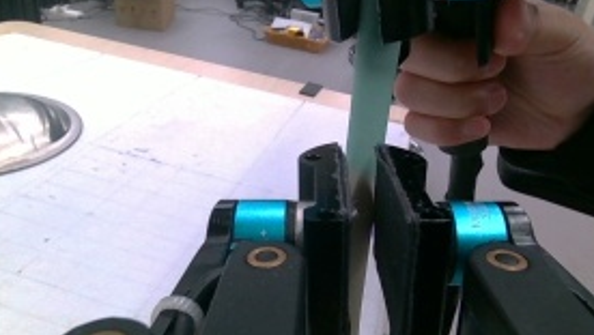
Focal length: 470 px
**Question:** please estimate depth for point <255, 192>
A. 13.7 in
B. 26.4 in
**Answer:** A

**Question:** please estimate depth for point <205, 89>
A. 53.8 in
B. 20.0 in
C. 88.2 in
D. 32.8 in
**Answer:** B

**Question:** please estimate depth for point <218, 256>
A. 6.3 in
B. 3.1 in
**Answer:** B

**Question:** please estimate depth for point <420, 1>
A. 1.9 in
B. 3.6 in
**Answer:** B

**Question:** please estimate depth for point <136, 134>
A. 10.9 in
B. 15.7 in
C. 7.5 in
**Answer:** B

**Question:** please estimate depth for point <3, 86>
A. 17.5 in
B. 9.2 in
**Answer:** A

